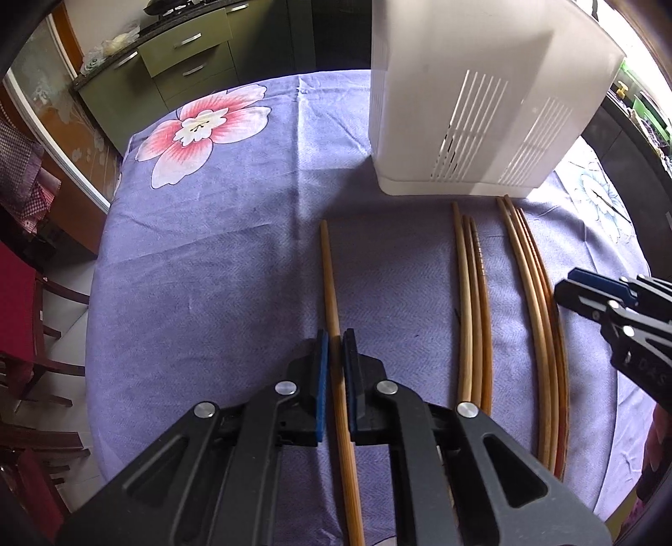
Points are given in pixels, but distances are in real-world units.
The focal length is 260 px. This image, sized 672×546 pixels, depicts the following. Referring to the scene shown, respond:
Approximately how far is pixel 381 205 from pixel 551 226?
14.9 cm

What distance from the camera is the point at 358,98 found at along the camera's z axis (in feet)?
0.70

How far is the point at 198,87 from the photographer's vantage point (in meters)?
1.08

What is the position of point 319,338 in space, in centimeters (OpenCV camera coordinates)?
(-0.6, 2.9, 11.6)

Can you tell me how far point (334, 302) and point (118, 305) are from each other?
6.36 inches

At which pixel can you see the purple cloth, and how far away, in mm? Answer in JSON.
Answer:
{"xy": [210, 252], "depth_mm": 153}

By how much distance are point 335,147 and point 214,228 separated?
109 mm

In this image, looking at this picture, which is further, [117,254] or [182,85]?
[182,85]

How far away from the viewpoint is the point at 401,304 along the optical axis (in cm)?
13.6

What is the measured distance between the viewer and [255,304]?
139mm

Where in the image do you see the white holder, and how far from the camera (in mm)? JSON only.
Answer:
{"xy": [483, 101], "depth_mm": 86}

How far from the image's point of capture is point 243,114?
0.21 metres

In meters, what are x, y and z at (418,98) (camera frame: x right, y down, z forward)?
(0.038, -0.079, 0.092)

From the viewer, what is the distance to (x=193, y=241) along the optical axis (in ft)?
0.52

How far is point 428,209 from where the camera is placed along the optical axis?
6.25 inches

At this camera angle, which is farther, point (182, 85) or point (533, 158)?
point (182, 85)

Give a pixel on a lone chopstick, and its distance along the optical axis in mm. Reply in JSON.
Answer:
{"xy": [330, 273], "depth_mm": 142}

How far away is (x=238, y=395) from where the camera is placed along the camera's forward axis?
121 millimetres

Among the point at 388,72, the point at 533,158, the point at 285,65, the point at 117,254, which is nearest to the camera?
the point at 388,72

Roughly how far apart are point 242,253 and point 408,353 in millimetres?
112
